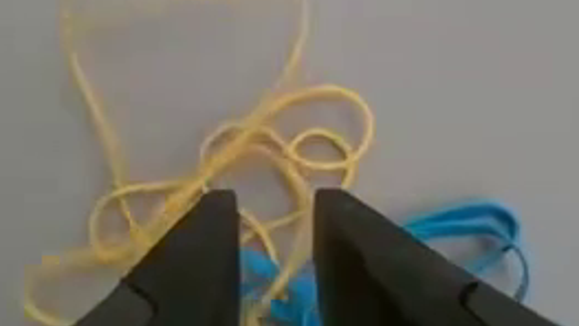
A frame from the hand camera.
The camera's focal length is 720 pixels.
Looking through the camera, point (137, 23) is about 21.6 cm away.
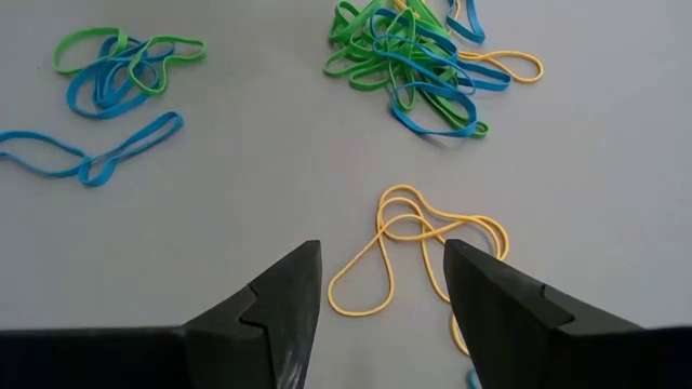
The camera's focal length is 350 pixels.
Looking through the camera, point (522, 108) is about 26.4 cm away.
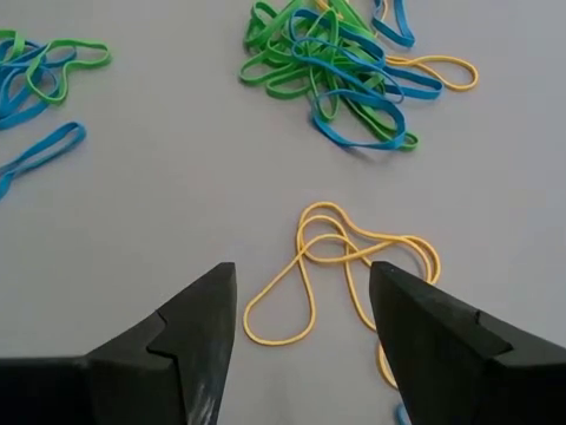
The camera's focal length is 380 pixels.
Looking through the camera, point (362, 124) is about 26.6 cm away.
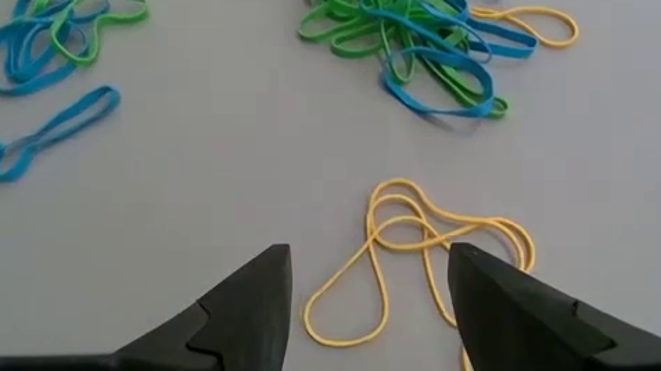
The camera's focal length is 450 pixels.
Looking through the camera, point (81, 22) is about 28.6 cm away.
